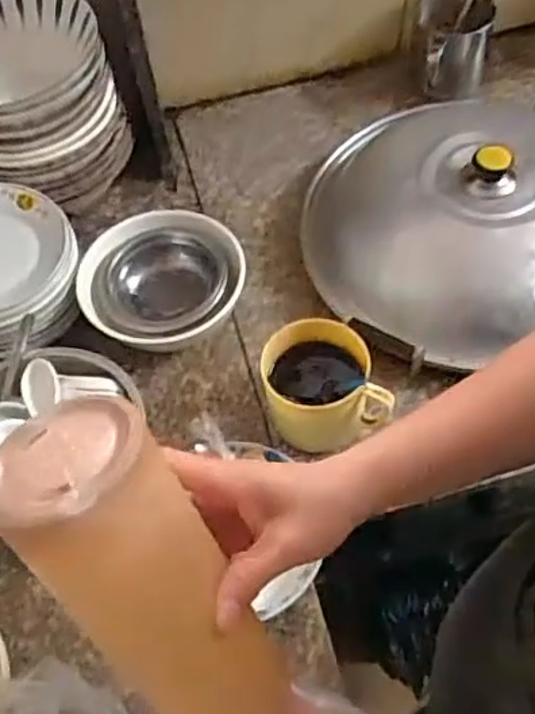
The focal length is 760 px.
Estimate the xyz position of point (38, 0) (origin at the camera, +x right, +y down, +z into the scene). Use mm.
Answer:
(-249, -385, 877)

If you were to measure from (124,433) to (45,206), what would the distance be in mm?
594

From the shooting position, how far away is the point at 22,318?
761mm

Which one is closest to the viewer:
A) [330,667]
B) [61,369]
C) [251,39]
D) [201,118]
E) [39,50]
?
[330,667]

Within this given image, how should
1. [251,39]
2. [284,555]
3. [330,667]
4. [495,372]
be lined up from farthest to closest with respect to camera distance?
[251,39], [330,667], [495,372], [284,555]

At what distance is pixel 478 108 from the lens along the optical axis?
3.126 feet

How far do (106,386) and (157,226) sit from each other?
197 mm

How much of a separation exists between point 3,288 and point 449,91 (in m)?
0.619

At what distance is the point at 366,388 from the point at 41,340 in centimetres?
34.7

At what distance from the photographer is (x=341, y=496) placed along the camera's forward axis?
39.3 cm

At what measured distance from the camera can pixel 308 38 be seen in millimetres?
1318

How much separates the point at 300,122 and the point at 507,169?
12.19 inches

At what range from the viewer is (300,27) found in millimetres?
1287

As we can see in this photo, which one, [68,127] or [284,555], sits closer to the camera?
[284,555]

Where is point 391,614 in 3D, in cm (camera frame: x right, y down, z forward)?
(18.5, 38.4, 109.5)

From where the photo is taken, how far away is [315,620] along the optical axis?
2.117ft

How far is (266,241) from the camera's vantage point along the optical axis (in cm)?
90.5

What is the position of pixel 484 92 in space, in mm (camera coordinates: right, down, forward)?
(279, -337, 1000)

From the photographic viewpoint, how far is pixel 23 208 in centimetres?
83.1

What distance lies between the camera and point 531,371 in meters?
0.433

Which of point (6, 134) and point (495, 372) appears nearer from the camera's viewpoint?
point (495, 372)

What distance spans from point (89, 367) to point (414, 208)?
1.214 feet
